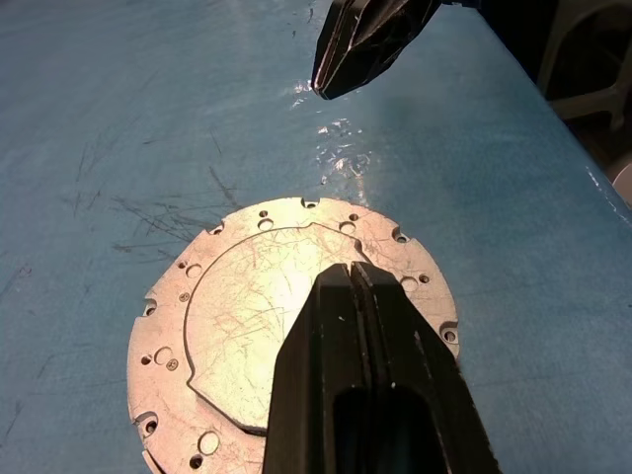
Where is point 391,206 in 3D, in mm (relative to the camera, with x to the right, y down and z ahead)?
(36, -16, 187)

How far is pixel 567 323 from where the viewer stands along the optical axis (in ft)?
0.455

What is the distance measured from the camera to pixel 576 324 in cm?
13.8

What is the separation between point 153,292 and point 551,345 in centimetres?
13.7

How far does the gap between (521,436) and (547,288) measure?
0.056 metres

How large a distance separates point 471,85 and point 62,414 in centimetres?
26.4

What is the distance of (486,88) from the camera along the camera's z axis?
226 millimetres

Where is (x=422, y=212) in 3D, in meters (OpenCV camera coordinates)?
(0.049, -0.013, 0.181)

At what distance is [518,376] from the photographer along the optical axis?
13.2cm

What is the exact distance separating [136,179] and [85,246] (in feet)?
0.169

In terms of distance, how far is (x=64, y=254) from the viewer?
211 millimetres

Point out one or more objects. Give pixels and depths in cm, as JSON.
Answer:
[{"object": "lid", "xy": [236, 316], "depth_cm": 11.4}]

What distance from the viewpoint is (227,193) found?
0.703 feet

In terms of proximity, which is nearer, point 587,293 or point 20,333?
point 587,293

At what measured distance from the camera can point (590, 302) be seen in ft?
0.464

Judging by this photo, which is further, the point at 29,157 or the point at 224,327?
the point at 29,157

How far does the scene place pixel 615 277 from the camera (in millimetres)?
145

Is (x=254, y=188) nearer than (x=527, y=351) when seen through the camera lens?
No
